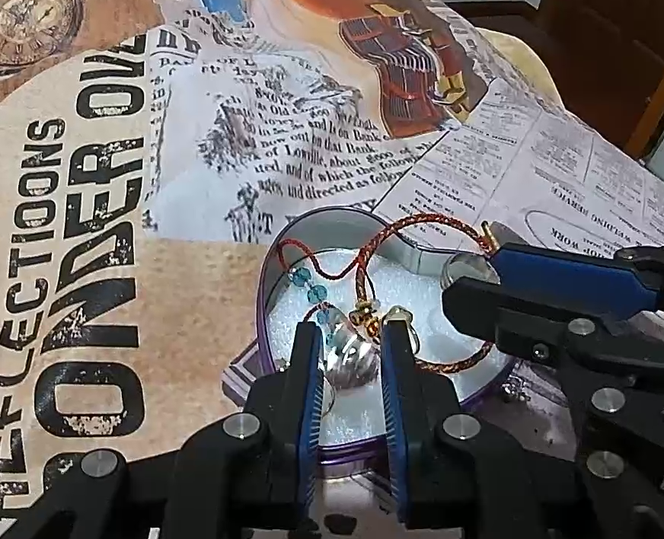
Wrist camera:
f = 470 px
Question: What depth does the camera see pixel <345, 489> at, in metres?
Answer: 0.154

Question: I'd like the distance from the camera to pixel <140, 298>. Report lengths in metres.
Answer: 0.169

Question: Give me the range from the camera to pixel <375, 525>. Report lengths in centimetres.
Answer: 14.5

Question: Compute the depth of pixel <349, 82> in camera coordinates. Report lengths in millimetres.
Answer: 298

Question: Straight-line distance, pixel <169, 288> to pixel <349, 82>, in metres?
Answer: 0.195

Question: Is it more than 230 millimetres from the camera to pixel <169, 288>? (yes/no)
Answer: No.

